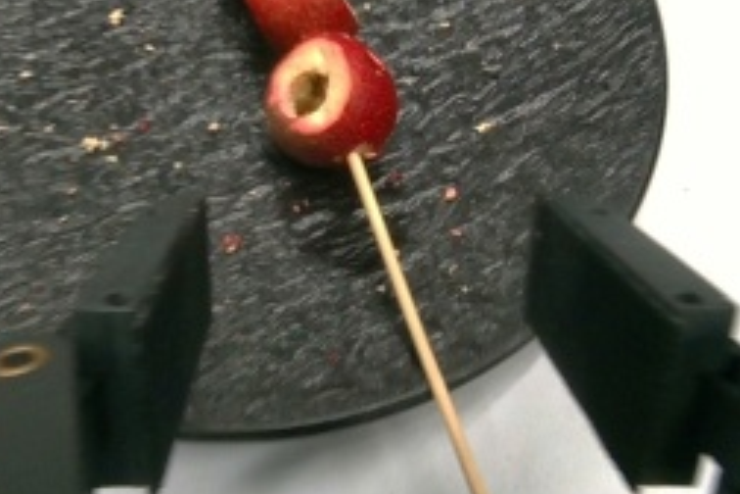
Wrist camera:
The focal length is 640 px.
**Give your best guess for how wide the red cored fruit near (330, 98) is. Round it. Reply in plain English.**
It measures about 1 inch.

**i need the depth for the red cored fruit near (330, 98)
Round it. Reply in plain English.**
Around 5 inches.

